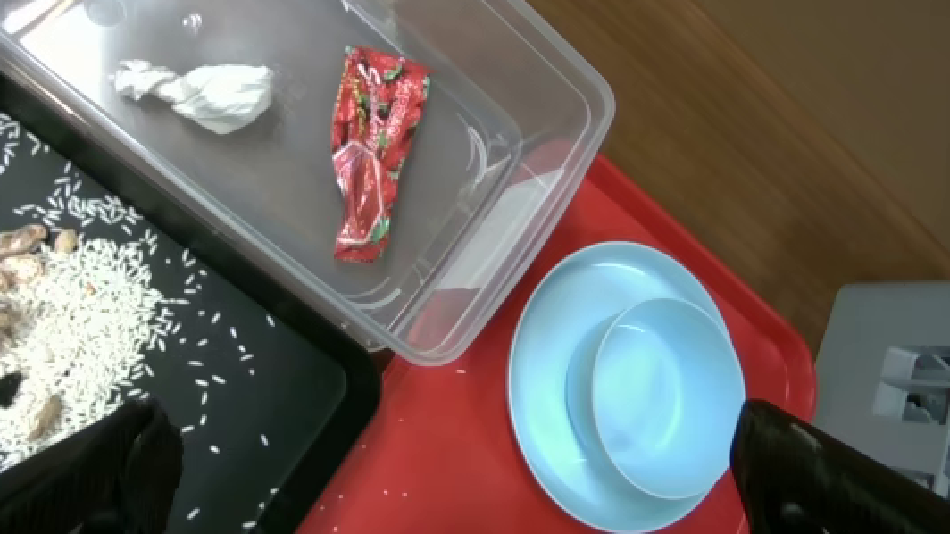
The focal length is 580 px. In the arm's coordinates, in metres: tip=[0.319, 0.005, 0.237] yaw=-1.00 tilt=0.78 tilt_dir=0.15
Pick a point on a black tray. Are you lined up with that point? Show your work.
Black tray: pixel (304, 375)
Where the gripper would land if lowered straight down: (285, 384)
Offset right in the picture: about 0.010 m
Offset up in the picture: about 0.004 m
Picture right, in the arm's axes = (cos(yaw), sin(yaw)) = (cos(-1.00), sin(-1.00)) = (0.540, -0.841)
Picture up, in the arm's axes = (-sin(yaw), cos(yaw)) = (0.841, 0.540)
Move = offset right * picture right + offset up * picture up = 0.010 * (0.540, -0.841) + 0.004 * (0.841, 0.540) = (0.009, -0.006) m
New position = tip + move = (0.319, 0.005) + (0.009, -0.006) = (0.328, -0.001) m
Length of the move = sqrt(0.009^2 + (-0.006)^2) = 0.011 m
Lined up (within 0.02 m)? 0.011 < 0.02, so yes
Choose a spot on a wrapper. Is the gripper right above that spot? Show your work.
Wrapper: pixel (370, 150)
Where the gripper would land if lowered straight down: (285, 384)
Offset right in the picture: about 0.037 m
Offset up in the picture: about 0.135 m
Picture right, in the arm's axes = (cos(yaw), sin(yaw)) = (cos(-1.00), sin(-1.00)) = (0.540, -0.841)
Picture up, in the arm's axes = (-sin(yaw), cos(yaw)) = (0.841, 0.540)
Move = offset right * picture right + offset up * picture up = 0.037 * (0.540, -0.841) + 0.135 * (0.841, 0.540) = (0.134, 0.042) m
New position = tip + move = (0.319, 0.005) + (0.134, 0.042) = (0.453, 0.047) m
Length of the move = sqrt(0.134^2 + 0.042^2) = 0.140 m
Lined up (within 0.02 m)? 0.140 >= 0.02, so no
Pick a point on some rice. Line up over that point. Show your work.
Rice: pixel (65, 302)
Where the gripper would land if lowered straight down: (285, 384)
Offset right in the picture: about -0.109 m
Offset up in the picture: about 0.039 m
Picture right, in the arm's axes = (cos(yaw), sin(yaw)) = (cos(-1.00), sin(-1.00)) = (0.540, -0.841)
Picture up, in the arm's axes = (-sin(yaw), cos(yaw)) = (0.841, 0.540)
Move = offset right * picture right + offset up * picture up = -0.109 * (0.540, -0.841) + 0.039 * (0.841, 0.540) = (-0.026, 0.113) m
New position = tip + move = (0.319, 0.005) + (-0.026, 0.113) = (0.293, 0.118) m
Length of the move = sqrt((-0.026)^2 + 0.113^2) = 0.116 m
Lined up to begin with (within 0.02 m)? 0.116 >= 0.02, so no
